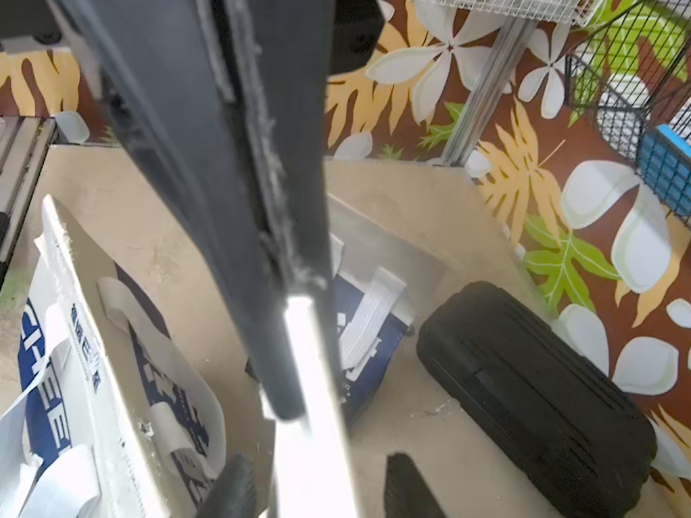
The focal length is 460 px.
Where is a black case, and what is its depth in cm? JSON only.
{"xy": [552, 410], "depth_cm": 47.4}
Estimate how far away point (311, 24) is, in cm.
6.4
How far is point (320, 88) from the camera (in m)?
0.07
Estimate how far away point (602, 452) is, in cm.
45.4
